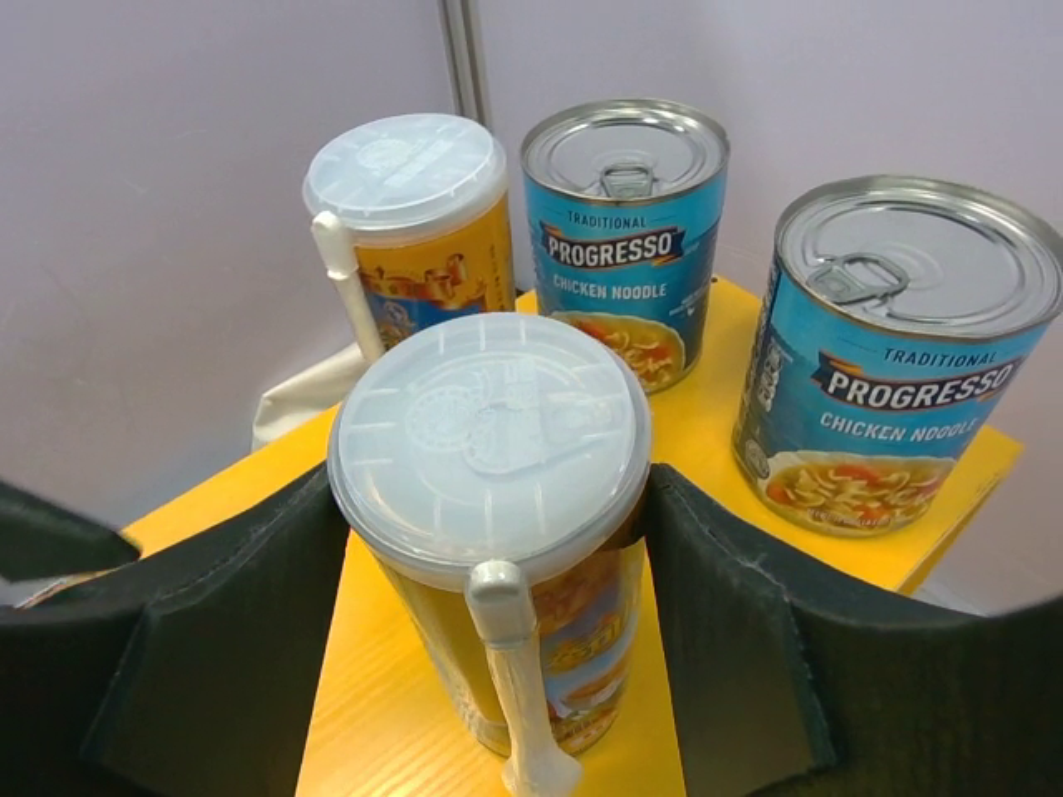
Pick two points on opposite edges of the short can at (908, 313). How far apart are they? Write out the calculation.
Physical span ≈ 13.2 cm
Edges: (862, 535), (936, 182)
Span in pixels = √((936 - 862)² + (535 - 182)²) = 361 px
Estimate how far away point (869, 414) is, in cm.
20.6
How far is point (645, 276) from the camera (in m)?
0.264
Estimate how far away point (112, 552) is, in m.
0.178
